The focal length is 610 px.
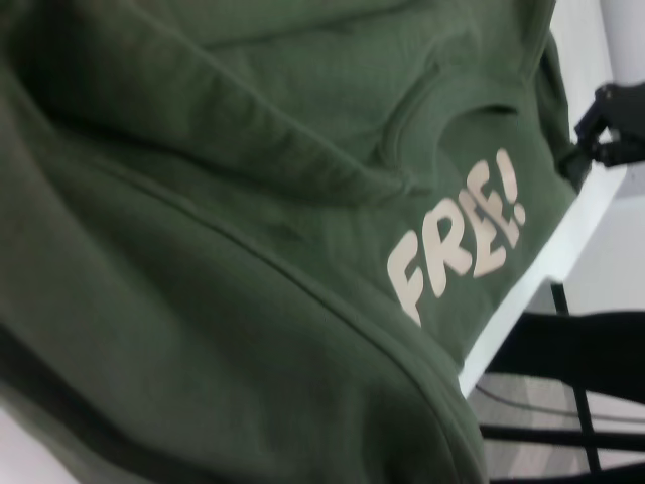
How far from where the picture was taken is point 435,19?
13.97 inches

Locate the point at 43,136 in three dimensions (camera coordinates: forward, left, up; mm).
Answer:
(178, 78, 31)

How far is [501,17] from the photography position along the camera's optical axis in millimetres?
438

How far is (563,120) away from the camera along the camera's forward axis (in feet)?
1.825

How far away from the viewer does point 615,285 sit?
1644 millimetres

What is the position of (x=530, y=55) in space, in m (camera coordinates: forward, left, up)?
(0.500, -0.174, 0.154)

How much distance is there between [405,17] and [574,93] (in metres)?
0.346

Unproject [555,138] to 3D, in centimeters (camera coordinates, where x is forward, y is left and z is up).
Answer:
(55.4, -21.5, 9.6)

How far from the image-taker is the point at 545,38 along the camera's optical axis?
1.706 feet

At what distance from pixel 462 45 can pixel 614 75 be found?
1.576 ft

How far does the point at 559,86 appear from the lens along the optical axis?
21.89 inches

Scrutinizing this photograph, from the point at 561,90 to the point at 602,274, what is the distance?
4.060 ft

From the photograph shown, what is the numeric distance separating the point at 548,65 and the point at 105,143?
457 millimetres

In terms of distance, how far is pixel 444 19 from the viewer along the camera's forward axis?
1.193 ft

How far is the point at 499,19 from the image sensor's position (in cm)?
43.4

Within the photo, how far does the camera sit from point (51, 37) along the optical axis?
17.2 cm
